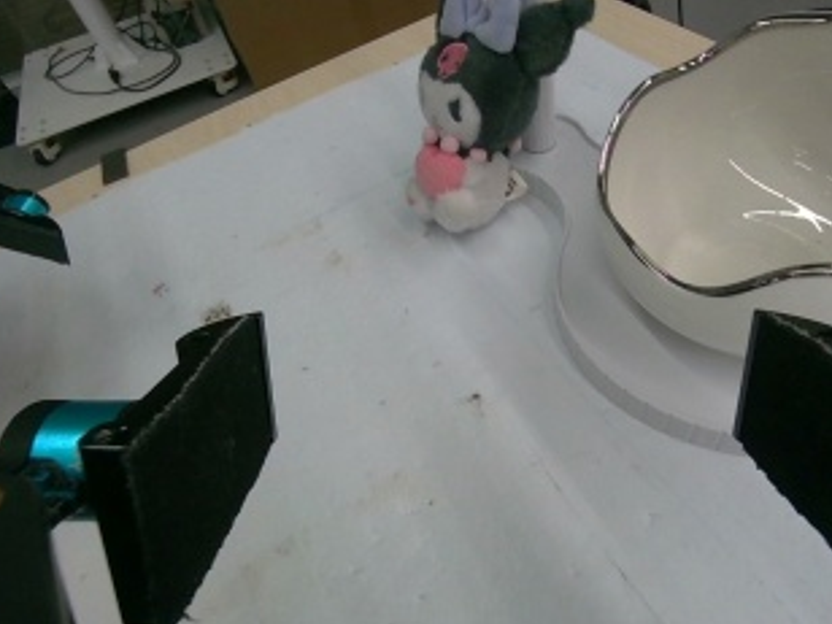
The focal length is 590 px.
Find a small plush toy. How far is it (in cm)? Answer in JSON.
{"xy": [503, 39], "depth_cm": 26.4}
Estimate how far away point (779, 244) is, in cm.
26.2
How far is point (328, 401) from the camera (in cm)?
27.8
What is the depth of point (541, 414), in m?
0.26
